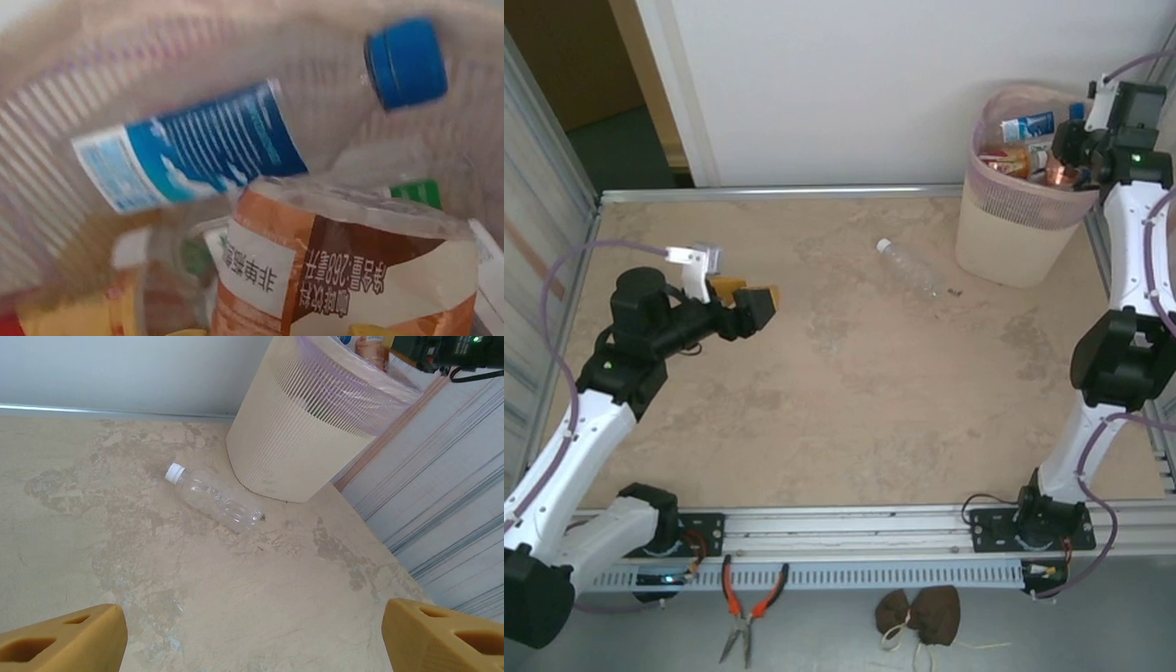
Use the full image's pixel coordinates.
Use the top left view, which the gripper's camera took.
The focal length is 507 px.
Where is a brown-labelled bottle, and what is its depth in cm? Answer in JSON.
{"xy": [330, 300], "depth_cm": 10.6}
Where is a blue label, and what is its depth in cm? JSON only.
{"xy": [194, 147], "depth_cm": 18.5}
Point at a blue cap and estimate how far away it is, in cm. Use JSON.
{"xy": [405, 63], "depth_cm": 17.1}
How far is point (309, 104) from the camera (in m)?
0.179
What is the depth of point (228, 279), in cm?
11.6
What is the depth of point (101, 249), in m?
0.292
